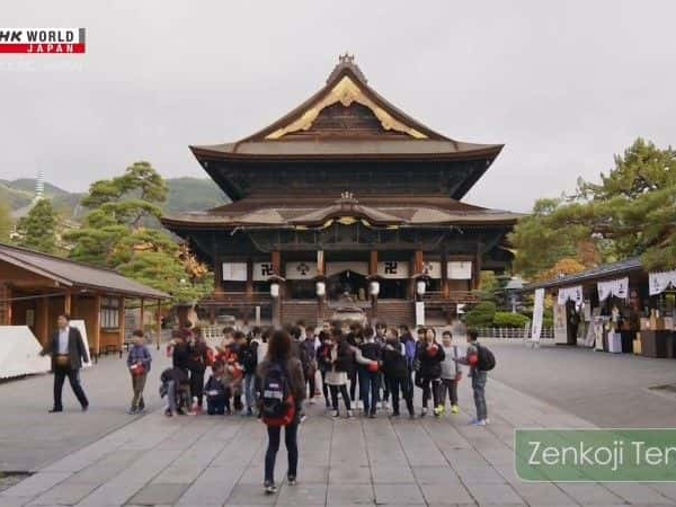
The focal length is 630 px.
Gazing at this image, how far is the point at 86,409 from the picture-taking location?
1059 centimetres

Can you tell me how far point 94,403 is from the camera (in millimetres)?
11422

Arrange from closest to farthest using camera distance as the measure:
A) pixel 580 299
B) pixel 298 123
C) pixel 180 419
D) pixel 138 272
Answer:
pixel 180 419
pixel 580 299
pixel 138 272
pixel 298 123

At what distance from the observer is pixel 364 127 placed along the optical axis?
4302cm

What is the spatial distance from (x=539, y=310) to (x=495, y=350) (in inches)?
118

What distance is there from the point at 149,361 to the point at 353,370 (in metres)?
3.41

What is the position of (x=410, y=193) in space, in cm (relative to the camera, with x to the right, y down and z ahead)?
(474, -393, 4135)

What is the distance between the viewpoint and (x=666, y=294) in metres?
20.9

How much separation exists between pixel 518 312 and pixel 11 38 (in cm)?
2749

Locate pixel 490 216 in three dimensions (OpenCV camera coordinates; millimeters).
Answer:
(8871, -2130, 36828)

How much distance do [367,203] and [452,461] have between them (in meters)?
33.9

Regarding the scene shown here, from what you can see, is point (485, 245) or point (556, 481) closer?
point (556, 481)

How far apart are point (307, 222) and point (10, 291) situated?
19.5 meters

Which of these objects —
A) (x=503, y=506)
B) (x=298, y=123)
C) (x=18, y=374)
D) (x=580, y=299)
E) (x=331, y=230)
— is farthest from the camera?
(x=298, y=123)

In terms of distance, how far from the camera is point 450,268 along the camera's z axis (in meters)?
38.0

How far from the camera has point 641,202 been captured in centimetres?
1186

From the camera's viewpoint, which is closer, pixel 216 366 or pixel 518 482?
pixel 518 482

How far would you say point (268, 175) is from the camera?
136 feet

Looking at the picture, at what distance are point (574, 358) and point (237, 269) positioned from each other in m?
23.7

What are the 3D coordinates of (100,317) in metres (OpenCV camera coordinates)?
(-7.82, 2.10, 20.98)

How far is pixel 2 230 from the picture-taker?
47291 mm

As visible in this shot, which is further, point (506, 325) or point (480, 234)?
point (480, 234)

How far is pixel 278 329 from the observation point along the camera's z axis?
6.25 m
